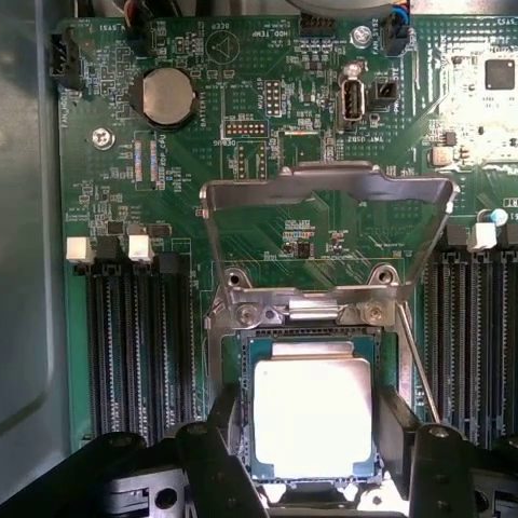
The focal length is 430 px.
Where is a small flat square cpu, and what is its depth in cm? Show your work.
Pixel: (314, 414)
Endpoints: (311, 337), (312, 479)
Size in the image = sqrt((312 - 311)^2 + (479 - 337)^2) = 142 px
Real size ≈ 5.2 cm
Distance = focal length * real size / size in the image = 430 * 5.2 / 142 = 15.7 cm
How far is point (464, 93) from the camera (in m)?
0.16
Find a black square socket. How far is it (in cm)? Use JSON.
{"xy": [309, 338], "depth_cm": 15.3}
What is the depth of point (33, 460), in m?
0.14
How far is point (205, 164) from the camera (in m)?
0.16
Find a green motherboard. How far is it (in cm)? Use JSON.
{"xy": [287, 130], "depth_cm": 15.6}
